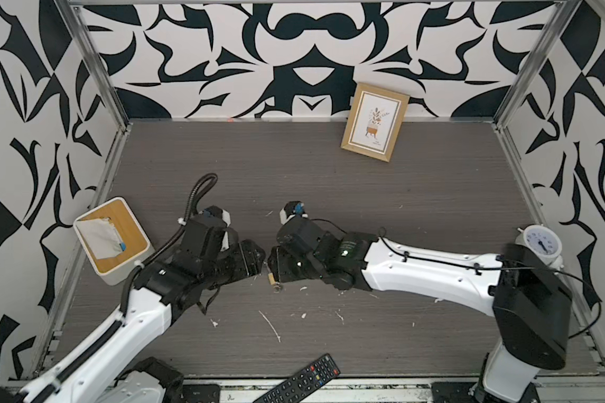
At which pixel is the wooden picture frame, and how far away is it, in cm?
(373, 116), 111.8 cm
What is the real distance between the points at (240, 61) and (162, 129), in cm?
33.8
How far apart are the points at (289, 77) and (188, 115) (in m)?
0.350
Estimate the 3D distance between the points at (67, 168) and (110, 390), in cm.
60.9
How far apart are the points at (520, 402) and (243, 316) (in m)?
0.524
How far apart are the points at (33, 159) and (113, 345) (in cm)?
57.0
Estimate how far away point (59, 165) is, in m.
0.962
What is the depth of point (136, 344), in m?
0.514
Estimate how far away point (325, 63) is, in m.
1.145
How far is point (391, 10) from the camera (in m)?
1.011
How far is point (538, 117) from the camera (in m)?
1.129
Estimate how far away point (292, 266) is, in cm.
73.3
